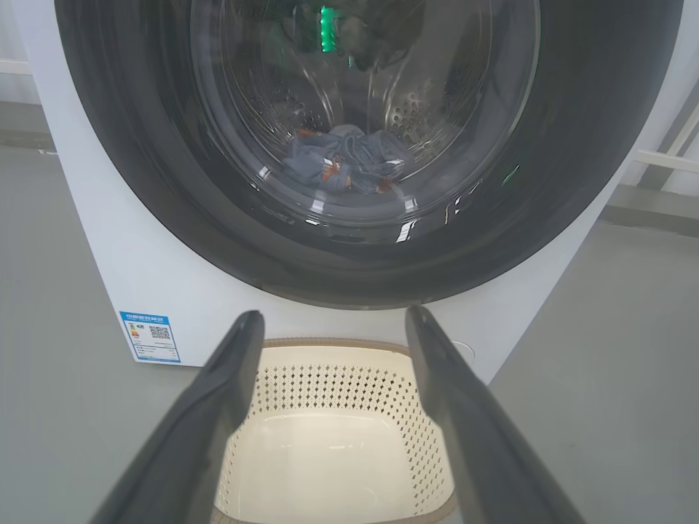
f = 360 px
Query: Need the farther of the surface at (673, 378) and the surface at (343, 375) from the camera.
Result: I'd go with the surface at (673, 378).
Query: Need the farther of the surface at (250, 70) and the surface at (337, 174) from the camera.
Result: I'd go with the surface at (337, 174).
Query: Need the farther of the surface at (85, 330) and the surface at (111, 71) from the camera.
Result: I'd go with the surface at (85, 330).
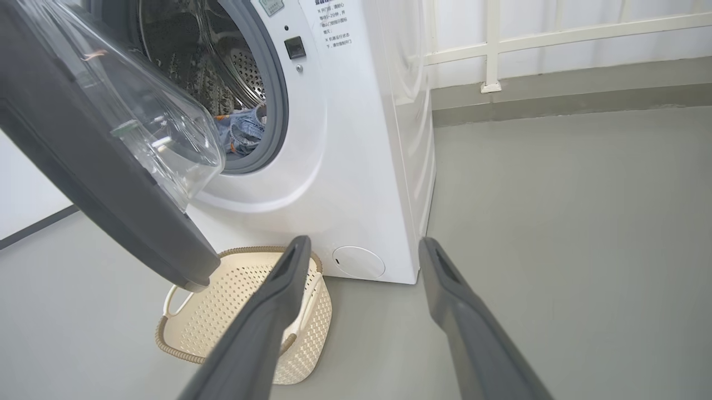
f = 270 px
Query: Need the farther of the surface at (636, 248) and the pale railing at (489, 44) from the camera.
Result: I'd go with the pale railing at (489, 44).
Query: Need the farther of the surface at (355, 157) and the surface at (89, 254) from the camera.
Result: I'd go with the surface at (89, 254).
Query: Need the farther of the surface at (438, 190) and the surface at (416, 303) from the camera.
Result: I'd go with the surface at (438, 190).
